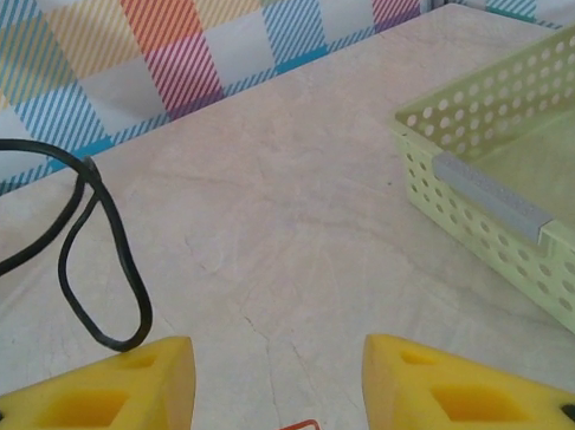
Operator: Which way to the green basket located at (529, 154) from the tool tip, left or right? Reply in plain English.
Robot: Easy: right.
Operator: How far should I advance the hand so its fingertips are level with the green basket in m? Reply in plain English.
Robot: About 0.289m.
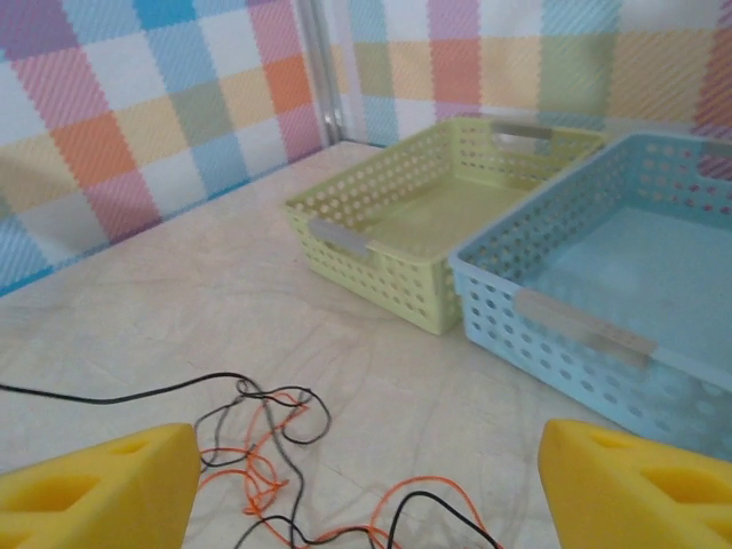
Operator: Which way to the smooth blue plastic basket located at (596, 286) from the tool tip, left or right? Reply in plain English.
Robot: Easy: right.
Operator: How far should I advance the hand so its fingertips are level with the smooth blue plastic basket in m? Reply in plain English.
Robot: About 0.278m.
